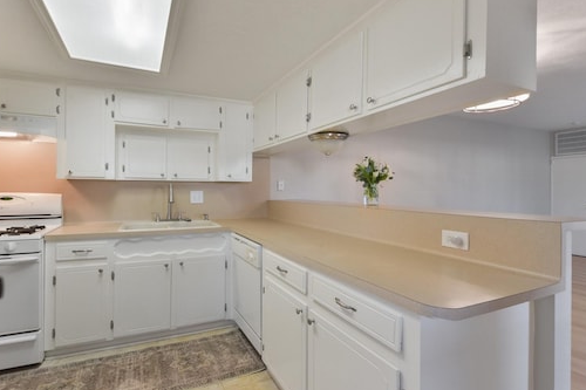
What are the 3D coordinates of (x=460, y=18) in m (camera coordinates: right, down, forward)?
(0.62, -0.67, 1.15)

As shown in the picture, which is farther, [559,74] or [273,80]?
[559,74]

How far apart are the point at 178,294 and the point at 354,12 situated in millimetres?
2286

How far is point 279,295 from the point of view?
5.65 feet

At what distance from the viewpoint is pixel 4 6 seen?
126cm

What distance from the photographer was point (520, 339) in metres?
1.21

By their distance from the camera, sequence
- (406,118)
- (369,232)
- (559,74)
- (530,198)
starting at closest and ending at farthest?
(406,118) → (369,232) → (559,74) → (530,198)

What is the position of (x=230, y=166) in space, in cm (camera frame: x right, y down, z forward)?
(-65, -28, 284)

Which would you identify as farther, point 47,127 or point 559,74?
point 559,74

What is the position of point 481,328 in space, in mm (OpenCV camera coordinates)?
(631, 455, 1081)

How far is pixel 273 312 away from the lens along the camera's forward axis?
179 centimetres

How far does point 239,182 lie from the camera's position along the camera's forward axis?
9.97 ft

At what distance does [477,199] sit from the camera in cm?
519

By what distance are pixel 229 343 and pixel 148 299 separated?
0.73 metres

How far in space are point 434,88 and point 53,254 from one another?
2509mm

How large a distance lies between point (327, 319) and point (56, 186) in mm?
2515

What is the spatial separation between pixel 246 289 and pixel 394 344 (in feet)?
4.72

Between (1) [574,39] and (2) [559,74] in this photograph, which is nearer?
(1) [574,39]

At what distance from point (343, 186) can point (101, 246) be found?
2.75 meters

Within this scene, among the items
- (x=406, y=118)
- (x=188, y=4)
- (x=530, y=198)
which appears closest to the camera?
(x=188, y=4)

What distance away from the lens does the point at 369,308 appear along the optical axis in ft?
3.59

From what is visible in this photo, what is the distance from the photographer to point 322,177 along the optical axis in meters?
3.60

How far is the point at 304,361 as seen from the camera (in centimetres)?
149
